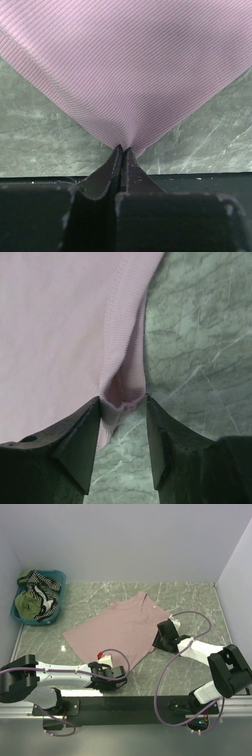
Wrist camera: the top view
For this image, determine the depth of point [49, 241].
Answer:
3 centimetres
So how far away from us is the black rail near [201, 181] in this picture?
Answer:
18 centimetres
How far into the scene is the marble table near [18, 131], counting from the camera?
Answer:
13 centimetres
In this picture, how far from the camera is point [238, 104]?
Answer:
15 centimetres
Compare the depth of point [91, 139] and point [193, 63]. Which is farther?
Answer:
point [91, 139]
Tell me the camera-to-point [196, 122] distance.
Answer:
15 centimetres
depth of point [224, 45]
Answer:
12 centimetres
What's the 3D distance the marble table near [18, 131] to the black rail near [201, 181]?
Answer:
15 centimetres
